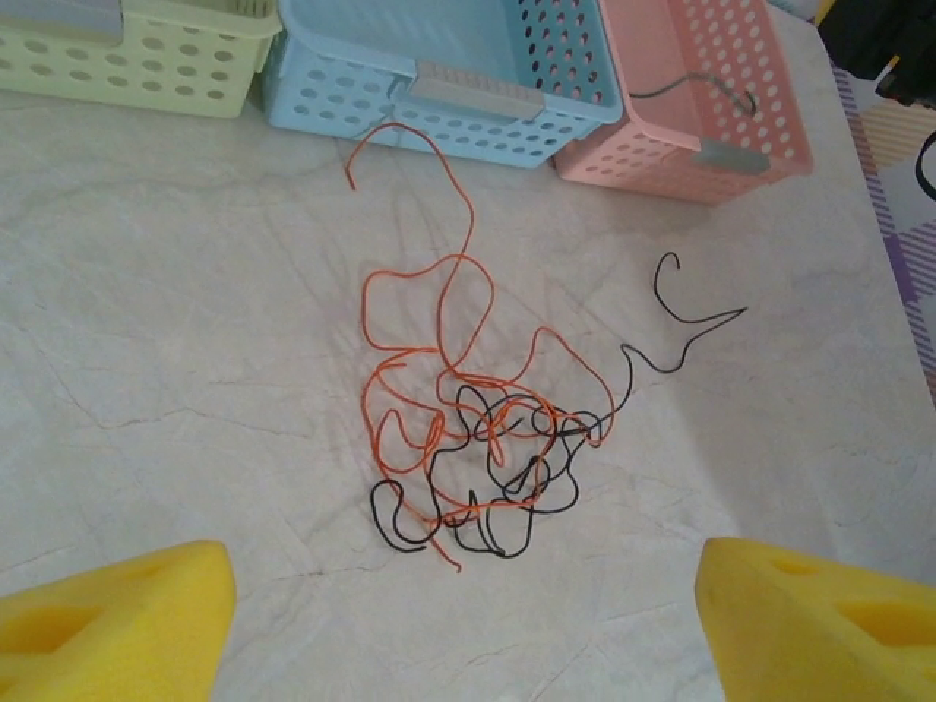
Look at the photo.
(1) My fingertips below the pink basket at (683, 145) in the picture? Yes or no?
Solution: yes
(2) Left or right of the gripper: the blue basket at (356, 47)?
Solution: left
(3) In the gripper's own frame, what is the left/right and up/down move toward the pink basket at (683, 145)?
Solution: right by 14.6 cm / up by 3.1 cm
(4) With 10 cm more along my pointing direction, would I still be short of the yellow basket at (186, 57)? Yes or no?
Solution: yes
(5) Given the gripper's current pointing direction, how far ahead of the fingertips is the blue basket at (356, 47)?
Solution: 23.2 cm
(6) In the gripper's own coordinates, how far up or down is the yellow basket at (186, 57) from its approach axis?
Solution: up by 8.0 cm
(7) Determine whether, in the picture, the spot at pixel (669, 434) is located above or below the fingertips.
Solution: above
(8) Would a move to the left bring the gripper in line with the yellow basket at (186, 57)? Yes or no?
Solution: yes
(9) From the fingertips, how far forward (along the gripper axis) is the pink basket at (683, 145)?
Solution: 32.5 cm
